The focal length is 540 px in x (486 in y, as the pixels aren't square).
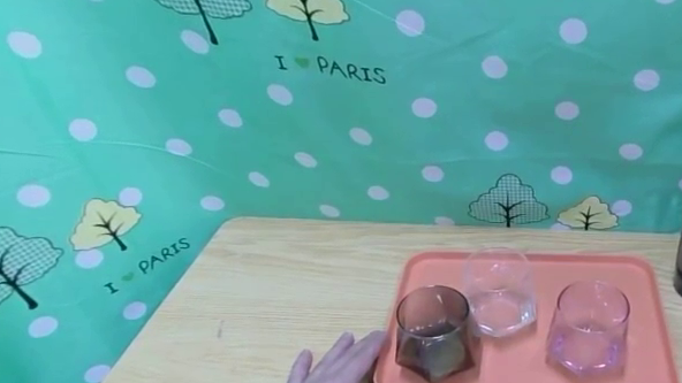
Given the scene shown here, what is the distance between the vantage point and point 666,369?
459 mm

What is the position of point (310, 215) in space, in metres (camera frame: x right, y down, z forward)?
(-0.038, 0.037, 0.782)

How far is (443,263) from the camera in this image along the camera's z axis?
64.1cm

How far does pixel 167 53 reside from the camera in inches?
25.98

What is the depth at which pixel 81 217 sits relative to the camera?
0.717m

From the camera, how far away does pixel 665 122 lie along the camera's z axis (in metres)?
0.520

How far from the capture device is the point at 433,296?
54.8 cm

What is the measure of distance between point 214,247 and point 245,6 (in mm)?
360

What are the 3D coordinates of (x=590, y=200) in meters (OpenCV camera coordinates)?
(0.307, 0.010, 0.623)

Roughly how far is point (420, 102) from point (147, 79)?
303 mm

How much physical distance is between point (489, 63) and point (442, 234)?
27.1cm

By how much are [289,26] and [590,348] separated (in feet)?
1.528

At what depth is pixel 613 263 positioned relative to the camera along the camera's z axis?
0.583m

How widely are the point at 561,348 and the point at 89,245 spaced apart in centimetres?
55.2

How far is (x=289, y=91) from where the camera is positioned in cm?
62.8

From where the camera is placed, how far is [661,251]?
23.41 inches

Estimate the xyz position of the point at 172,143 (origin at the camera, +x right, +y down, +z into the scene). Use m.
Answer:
(-0.193, -0.063, 0.749)
